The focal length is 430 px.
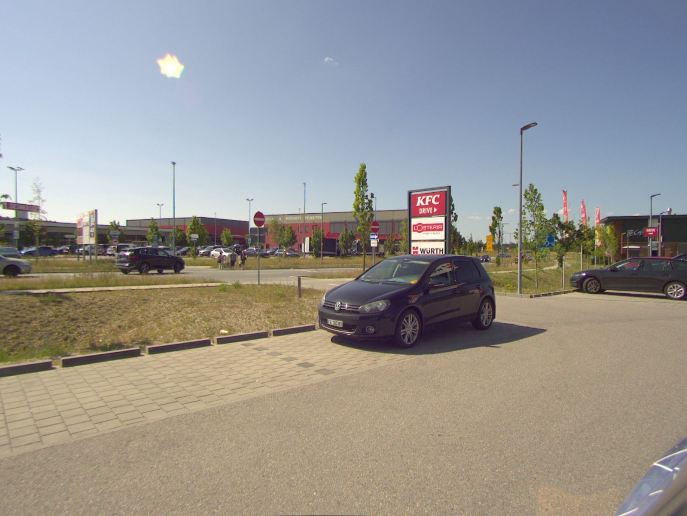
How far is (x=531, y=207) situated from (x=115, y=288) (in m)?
23.3

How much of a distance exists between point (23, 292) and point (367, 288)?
41.7 ft

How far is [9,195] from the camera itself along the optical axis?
863 cm

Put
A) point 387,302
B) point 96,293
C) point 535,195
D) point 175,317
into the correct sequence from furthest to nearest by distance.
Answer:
point 535,195 → point 96,293 → point 175,317 → point 387,302

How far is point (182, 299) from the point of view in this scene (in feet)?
40.6

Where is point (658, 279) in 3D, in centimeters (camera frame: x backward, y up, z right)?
(-1625, -77, 1159)

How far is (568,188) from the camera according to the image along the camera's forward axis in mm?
33225

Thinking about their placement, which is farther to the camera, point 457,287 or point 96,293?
point 96,293

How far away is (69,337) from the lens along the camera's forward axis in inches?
413

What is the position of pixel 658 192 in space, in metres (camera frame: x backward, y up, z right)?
(-30.96, 4.45, 22.17)

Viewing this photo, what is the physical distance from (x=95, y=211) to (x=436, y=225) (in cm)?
2895

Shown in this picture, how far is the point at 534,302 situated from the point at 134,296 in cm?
1226

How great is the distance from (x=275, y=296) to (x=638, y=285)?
45.0 ft

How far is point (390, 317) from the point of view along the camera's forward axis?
6.67 meters

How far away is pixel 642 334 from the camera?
8.36 m

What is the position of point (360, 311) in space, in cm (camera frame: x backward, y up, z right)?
(-683, -82, 26)

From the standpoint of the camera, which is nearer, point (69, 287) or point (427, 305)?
point (427, 305)

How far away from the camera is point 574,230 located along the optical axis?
100 feet

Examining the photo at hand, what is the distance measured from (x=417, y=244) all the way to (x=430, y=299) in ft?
47.2

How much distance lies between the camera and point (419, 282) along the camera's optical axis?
7399 millimetres

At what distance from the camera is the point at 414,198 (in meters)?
21.5

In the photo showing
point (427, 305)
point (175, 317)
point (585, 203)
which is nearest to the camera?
point (427, 305)
